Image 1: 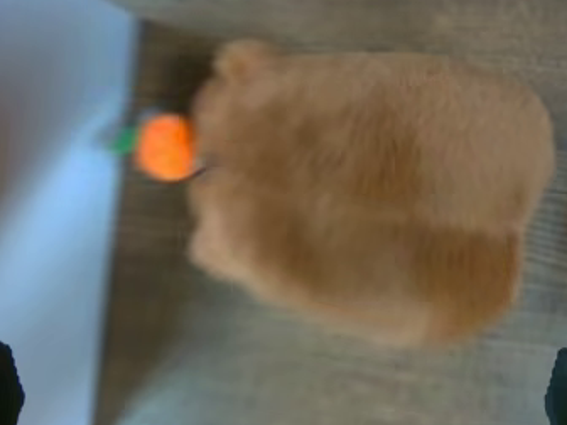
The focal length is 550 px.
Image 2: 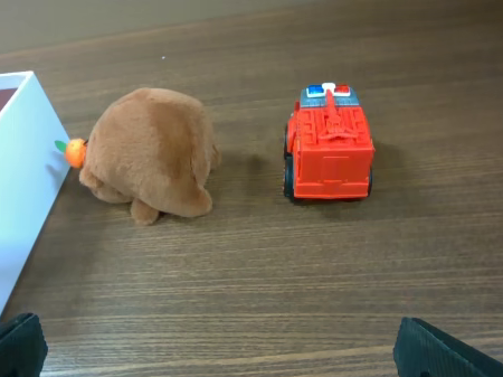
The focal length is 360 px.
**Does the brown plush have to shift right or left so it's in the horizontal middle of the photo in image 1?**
Left

